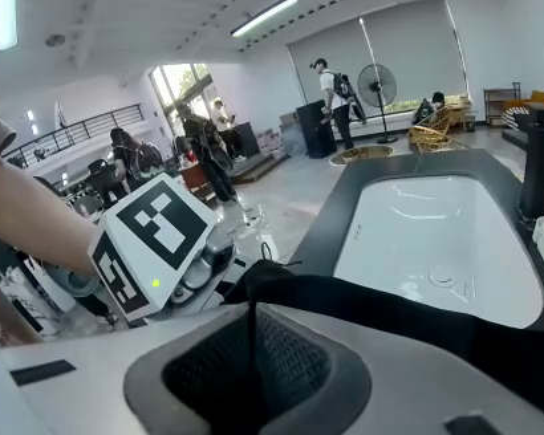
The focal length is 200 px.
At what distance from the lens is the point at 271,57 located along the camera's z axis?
400.9 cm

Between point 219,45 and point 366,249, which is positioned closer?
point 366,249

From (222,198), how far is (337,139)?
2.77m

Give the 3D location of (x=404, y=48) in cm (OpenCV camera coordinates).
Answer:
(263.1, -320.2, 277.1)

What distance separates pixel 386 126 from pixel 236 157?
11.663 ft

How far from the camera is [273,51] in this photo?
3.89 m

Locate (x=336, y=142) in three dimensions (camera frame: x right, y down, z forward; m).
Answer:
(1.402, -1.598, 4.069)

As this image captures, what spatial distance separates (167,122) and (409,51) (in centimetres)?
716.3

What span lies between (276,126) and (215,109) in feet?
6.14

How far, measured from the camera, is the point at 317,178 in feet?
9.58

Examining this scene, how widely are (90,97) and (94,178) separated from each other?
6.05 metres

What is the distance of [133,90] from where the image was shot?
5729mm

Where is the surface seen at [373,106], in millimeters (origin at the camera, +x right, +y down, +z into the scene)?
(2096, -2213, 3535)

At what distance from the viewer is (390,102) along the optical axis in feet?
10.44

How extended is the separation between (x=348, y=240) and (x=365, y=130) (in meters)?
4.36

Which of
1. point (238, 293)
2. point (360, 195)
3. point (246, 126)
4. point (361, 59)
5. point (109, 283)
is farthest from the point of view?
point (246, 126)

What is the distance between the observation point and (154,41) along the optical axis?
2250 mm

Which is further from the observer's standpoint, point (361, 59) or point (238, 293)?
point (361, 59)

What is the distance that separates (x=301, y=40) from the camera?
357.9cm

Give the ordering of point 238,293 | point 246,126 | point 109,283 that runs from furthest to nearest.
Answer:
point 246,126 → point 238,293 → point 109,283

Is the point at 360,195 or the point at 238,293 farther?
the point at 360,195

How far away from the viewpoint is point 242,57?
419.3 centimetres

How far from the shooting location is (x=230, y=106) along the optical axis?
5.08 meters
